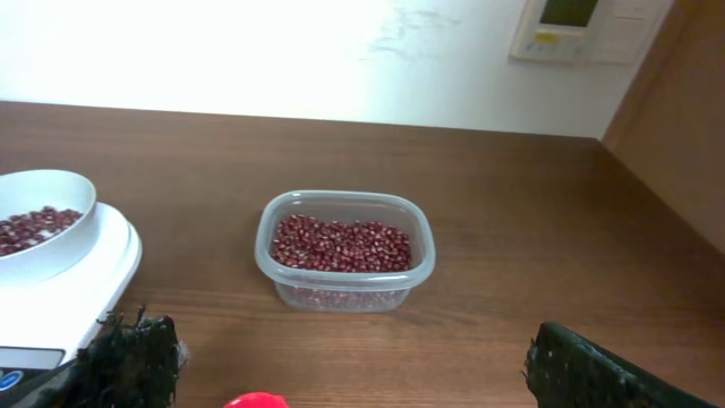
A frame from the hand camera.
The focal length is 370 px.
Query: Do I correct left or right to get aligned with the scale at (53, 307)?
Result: left
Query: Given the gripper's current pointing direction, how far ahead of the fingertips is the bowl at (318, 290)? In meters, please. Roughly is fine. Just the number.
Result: 0.19
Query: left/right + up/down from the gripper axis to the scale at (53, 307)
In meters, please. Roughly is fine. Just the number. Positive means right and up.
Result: (-0.26, -0.14)
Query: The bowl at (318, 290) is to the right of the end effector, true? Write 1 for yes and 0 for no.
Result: 0
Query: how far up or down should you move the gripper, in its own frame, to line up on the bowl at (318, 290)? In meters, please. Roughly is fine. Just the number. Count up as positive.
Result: -0.13
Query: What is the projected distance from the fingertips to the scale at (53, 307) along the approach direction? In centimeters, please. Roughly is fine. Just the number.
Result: 17
